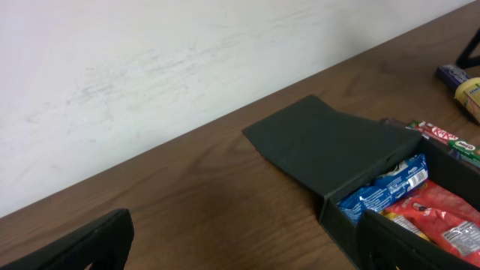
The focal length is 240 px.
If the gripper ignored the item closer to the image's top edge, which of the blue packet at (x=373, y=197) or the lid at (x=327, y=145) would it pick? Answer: The blue packet.
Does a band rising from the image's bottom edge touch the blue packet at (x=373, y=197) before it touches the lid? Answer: Yes.
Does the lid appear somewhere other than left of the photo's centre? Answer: Yes.
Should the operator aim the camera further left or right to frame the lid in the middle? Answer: Right.
